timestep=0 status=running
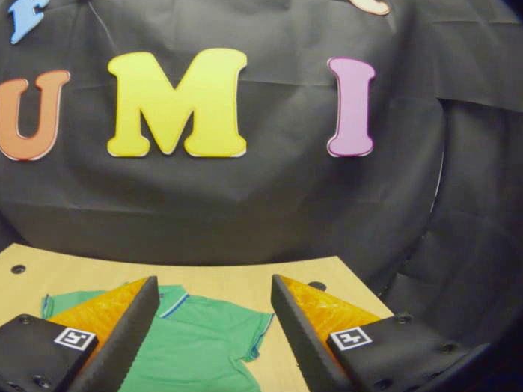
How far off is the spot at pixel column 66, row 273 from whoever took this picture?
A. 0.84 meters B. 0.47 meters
B
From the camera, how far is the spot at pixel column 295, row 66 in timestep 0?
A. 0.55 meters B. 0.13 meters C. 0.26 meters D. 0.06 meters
A
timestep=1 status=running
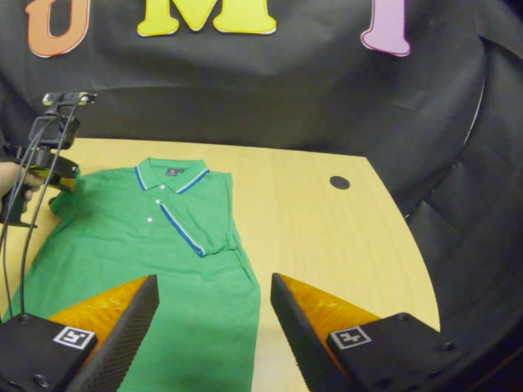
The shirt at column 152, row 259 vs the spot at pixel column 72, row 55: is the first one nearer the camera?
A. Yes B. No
A
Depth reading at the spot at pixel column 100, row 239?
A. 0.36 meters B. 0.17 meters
A
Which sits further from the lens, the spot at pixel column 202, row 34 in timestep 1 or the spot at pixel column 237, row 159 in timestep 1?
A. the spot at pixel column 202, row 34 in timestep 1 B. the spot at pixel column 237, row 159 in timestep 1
B
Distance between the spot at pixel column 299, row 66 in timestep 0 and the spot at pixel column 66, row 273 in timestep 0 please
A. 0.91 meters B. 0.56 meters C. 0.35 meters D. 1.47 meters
A
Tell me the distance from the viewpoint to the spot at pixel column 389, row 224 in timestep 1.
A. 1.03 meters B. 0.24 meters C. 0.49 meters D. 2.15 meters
C
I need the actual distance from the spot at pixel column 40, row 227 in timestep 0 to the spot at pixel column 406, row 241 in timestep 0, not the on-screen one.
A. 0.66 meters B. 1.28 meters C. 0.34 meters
B
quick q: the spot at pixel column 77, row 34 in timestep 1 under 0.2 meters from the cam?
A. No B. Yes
A
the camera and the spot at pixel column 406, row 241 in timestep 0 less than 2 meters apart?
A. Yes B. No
A
